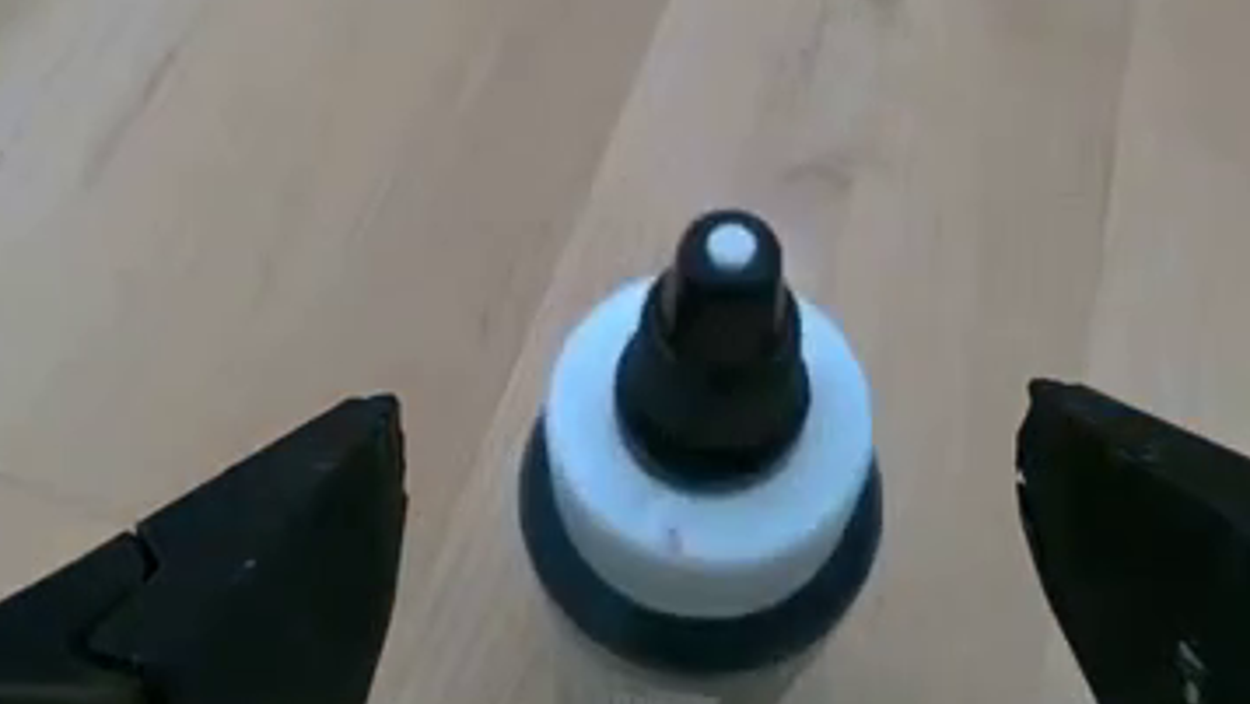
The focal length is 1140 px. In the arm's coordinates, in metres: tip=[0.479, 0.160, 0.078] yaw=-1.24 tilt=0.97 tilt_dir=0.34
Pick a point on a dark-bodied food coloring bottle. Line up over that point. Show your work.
Dark-bodied food coloring bottle: pixel (705, 450)
Where the gripper would land: (706, 417)
Offset right in the picture ≈ -0.001 m
Offset up in the picture ≈ -0.010 m
Picture right, in the arm's axes = (cos(yaw), sin(yaw)) = (cos(-1.24), sin(-1.24)) = (0.325, -0.946)
Picture up, in the arm's axes = (-sin(yaw), cos(yaw)) = (0.946, 0.325)
Move = offset right × picture right + offset up × picture up = -0.001 × (0.325, -0.946) + (-0.010) × (0.946, 0.325) = (-0.010, -0.002) m
Target = tip + move = (0.479, 0.160) + (-0.010, -0.002) = (0.469, 0.158) m
Distance to move = √((-0.010)² + (-0.002)²) = 0.010 m
Lined up to begin with (within 0.02 m)? 0.010 < 0.02, so yes
